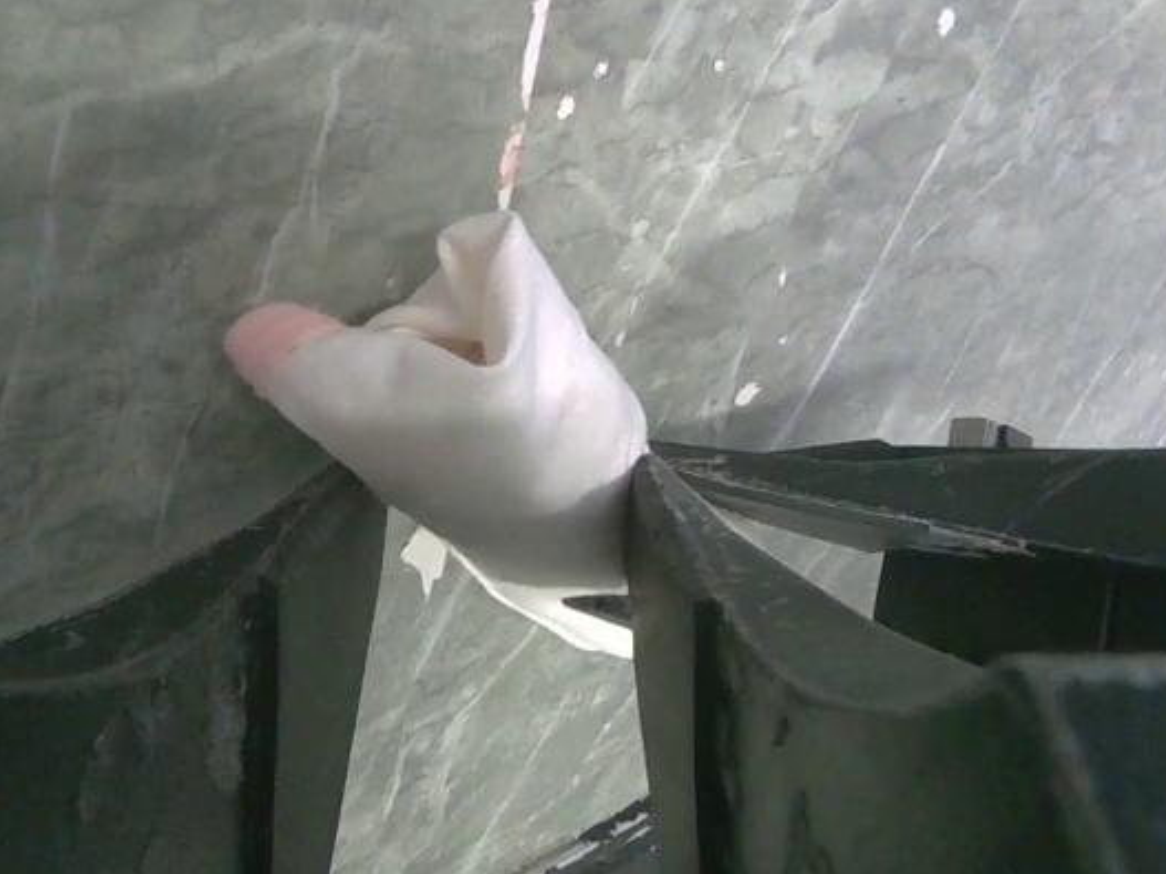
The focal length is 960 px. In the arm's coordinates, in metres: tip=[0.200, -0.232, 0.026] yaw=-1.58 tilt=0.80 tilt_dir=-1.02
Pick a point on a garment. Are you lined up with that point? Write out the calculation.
Garment: at (465, 399)
Going straight down, the gripper lands at: (498, 467)
Offset right in the image ≈ -0.012 m
Offset up in the image ≈ 0.021 m
Image right, in the arm's axes = (cos(yaw), sin(yaw)) = (cos(-1.58), sin(-1.58)) = (-0.009, -1.000)
Image up, in the arm's axes = (-sin(yaw), cos(yaw)) = (1.000, -0.009)
Move = offset right * image right + offset up * image up = -0.012 * (-0.009, -1.000) + 0.021 * (1.000, -0.009) = (0.021, 0.012) m
New position = tip + move = (0.200, -0.232) + (0.021, 0.012) = (0.221, -0.220) m
Distance to move = sqrt(0.021^2 + 0.012^2) = 0.024 m
Lined up (within 0.02 m)? 0.024 >= 0.02, so no
